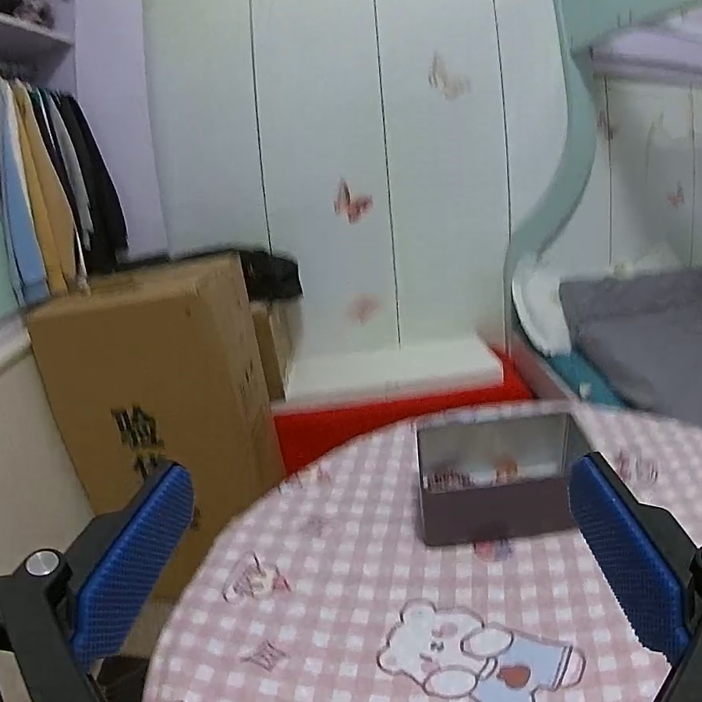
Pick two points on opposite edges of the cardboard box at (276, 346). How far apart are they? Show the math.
True span ≈ 25.2 cm
Edges: (268, 304), (285, 391)
Span in the image = √((285 - 268)² + (391 - 304)²) = 89 px
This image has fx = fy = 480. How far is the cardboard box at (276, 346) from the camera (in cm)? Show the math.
Distance from the camera = focal length × true span / span in the image = 480 × 25.2 / 89 = 135.9 cm
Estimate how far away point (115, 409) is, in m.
0.88
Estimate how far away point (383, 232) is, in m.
1.52
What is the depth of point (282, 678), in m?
0.25
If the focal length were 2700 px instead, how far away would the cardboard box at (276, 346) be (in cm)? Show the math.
Distance from the camera = focal length × true span / span in the image = 2700 × 25.2 / 89 = 764.5 cm
